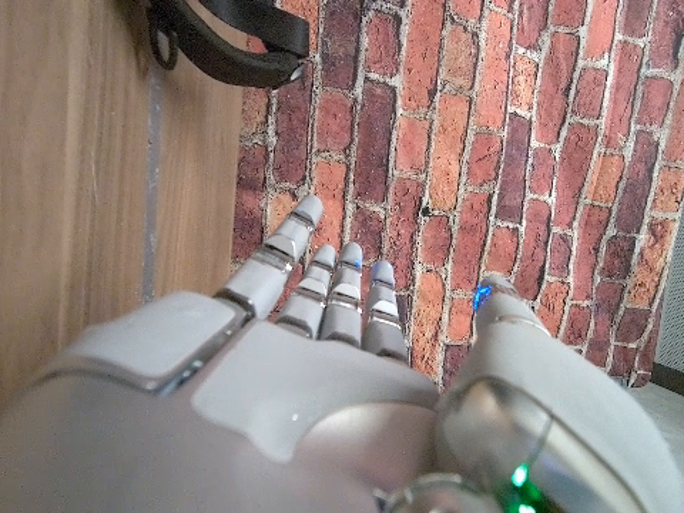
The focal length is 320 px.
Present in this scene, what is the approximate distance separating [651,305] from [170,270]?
898 millimetres

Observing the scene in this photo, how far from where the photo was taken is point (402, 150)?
0.559 meters

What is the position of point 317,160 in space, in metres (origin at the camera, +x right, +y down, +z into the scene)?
(-0.039, -0.151, 0.553)

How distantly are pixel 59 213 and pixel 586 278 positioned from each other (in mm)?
805

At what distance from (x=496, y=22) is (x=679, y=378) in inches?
55.14

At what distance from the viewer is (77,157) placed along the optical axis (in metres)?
0.196

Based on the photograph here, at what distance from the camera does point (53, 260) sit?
184 mm

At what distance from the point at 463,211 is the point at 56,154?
0.551 m

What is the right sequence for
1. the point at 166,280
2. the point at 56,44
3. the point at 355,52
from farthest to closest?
the point at 355,52
the point at 166,280
the point at 56,44

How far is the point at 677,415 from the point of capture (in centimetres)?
89.7

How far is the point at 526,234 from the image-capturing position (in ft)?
1.955

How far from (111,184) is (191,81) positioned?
157mm

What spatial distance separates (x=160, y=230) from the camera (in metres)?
0.297

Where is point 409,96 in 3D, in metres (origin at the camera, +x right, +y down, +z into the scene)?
(0.120, -0.256, 0.548)

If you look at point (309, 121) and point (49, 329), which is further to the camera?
point (309, 121)

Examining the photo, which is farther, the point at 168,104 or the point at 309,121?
the point at 309,121

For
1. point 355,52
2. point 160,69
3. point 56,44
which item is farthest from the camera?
point 355,52

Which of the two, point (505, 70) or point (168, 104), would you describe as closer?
point (168, 104)

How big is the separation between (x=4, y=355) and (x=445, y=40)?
63.3 centimetres

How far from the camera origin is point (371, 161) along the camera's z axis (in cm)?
55.9

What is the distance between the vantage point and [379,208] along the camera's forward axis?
57.1 centimetres

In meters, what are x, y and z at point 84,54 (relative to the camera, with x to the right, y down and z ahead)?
(-0.143, -0.104, 0.196)

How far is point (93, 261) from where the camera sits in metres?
0.215
